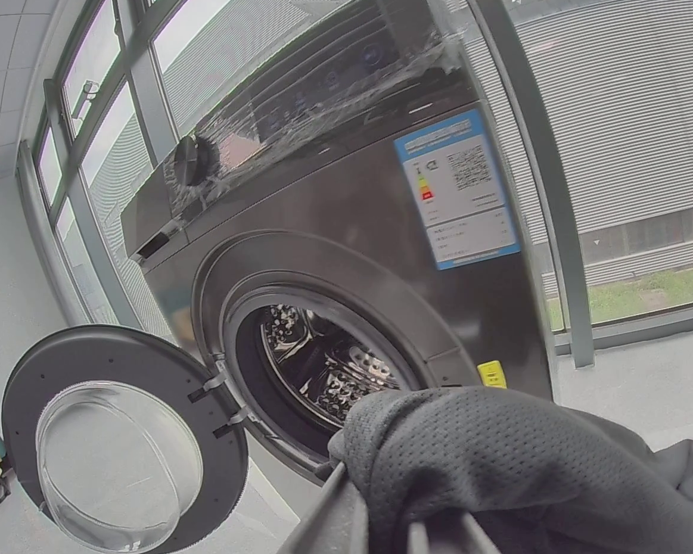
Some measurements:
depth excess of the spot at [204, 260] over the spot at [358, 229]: 129mm
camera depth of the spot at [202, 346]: 503mm
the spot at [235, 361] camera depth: 466mm
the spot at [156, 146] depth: 1356mm
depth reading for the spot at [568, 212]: 681mm
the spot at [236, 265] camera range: 382mm
